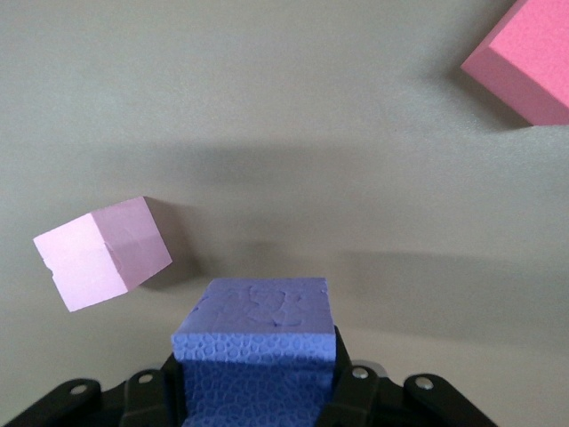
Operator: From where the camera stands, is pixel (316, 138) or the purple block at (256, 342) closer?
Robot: The purple block at (256, 342).
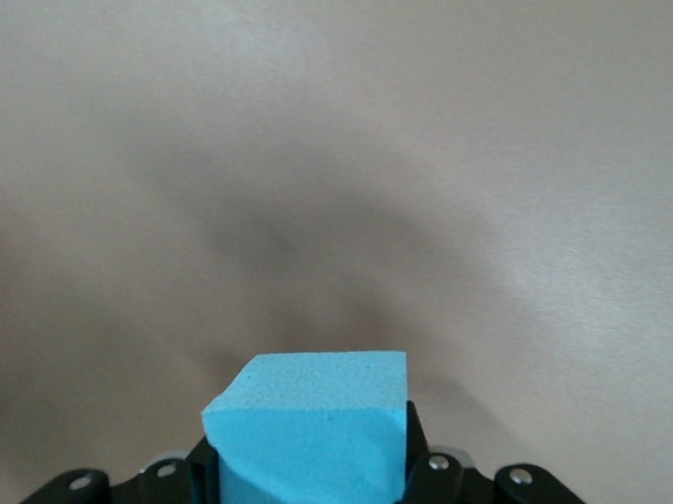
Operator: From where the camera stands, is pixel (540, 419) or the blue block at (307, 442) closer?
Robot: The blue block at (307, 442).
